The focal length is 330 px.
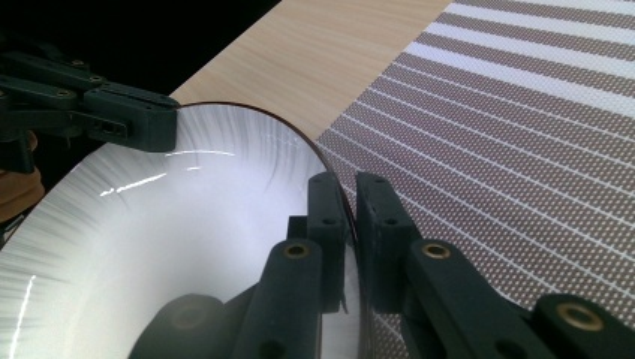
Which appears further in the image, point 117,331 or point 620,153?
point 117,331

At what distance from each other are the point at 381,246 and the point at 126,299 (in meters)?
0.158

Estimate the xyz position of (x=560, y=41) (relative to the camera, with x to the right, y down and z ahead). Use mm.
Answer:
(136, -77, 180)

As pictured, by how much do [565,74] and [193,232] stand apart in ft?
0.701

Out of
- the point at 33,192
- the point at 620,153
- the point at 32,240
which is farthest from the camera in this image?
the point at 33,192

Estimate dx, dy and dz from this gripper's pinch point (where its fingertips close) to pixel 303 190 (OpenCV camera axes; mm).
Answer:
(-15, -1, 37)

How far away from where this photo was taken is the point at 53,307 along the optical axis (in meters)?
0.164

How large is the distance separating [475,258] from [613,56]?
0.131 meters

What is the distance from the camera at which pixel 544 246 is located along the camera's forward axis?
12.8cm

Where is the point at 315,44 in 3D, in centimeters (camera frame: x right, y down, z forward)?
(-0.1, -10.8, 26.0)

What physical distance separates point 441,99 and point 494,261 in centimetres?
9.6

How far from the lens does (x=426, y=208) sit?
153 mm

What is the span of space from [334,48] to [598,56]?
15.9 centimetres

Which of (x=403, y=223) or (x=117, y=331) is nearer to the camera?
(x=403, y=223)

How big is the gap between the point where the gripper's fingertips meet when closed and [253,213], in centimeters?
7.0

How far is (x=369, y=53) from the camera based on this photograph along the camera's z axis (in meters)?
0.231

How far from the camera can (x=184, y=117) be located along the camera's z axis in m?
0.166

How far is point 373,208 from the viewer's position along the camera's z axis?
84 mm

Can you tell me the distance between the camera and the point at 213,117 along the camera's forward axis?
0.164 metres

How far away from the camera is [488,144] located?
0.527 ft

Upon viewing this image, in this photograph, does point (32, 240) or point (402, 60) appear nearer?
point (32, 240)

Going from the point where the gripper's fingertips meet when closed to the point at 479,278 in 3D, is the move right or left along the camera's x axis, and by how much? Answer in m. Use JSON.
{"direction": "right", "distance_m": 0.021}

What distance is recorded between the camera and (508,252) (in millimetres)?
131

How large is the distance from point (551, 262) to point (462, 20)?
0.167 meters

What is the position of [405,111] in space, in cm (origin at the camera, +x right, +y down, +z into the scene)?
(5.2, -3.9, 19.0)

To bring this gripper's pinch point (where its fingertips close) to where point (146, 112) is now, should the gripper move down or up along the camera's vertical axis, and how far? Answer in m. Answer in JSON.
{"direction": "up", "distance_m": 0.037}

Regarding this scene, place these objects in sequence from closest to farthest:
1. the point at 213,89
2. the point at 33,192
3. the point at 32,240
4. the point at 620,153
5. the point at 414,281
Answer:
the point at 414,281 → the point at 620,153 → the point at 32,240 → the point at 33,192 → the point at 213,89
